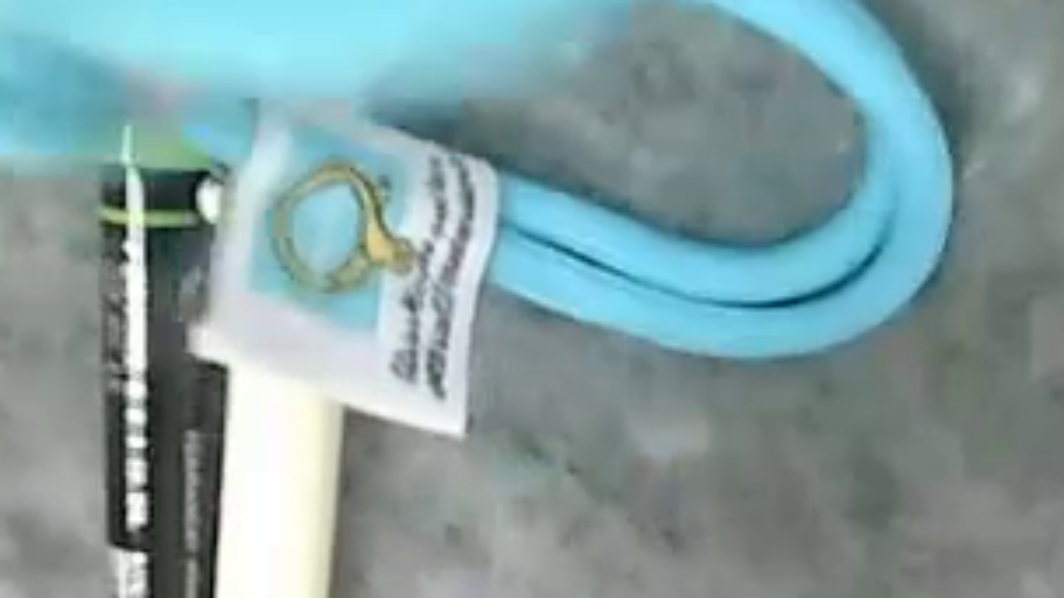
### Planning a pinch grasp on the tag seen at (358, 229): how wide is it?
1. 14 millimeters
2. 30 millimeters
2.

